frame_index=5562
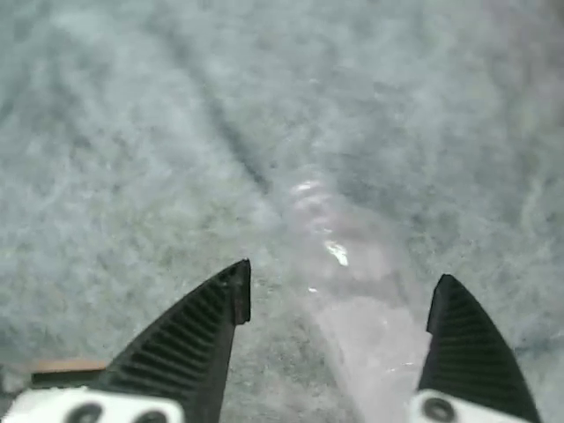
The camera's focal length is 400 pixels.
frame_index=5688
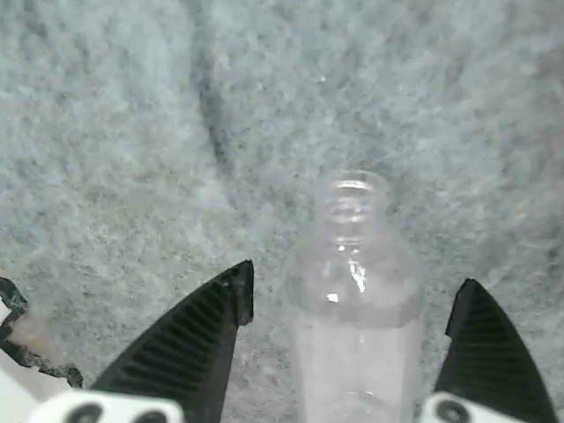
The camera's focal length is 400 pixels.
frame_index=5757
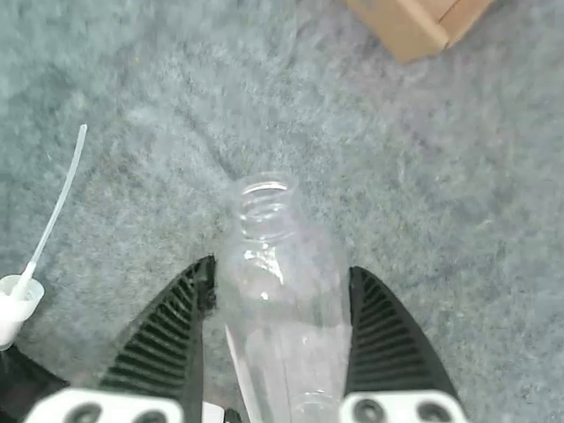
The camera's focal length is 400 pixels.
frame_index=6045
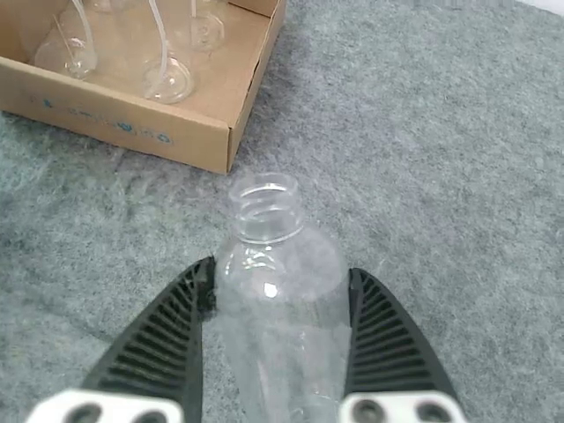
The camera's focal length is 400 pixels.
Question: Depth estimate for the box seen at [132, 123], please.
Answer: about 22.5 centimetres

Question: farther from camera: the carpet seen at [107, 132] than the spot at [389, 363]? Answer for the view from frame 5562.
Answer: no

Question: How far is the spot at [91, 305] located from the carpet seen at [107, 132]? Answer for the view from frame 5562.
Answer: about 8.0 centimetres

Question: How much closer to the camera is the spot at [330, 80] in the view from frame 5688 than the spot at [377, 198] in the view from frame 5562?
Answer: 3.4 centimetres

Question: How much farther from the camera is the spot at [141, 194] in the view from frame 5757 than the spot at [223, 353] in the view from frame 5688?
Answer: 13.2 centimetres

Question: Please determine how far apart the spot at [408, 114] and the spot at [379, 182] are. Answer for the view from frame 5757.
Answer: about 4.2 centimetres

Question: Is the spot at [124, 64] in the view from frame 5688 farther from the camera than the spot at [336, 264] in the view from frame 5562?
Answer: no

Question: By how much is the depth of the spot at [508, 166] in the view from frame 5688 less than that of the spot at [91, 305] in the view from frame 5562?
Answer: 5.6 centimetres

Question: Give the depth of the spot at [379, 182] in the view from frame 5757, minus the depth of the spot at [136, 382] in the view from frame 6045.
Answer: 16.0 centimetres

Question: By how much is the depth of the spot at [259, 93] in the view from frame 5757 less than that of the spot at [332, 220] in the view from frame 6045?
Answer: 3.4 centimetres

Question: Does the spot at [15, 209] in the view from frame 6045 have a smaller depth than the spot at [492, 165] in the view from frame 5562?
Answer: no

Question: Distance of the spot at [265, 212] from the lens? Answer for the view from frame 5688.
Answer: about 13.5 centimetres

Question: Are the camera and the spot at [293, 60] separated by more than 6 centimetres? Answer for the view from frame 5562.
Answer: yes

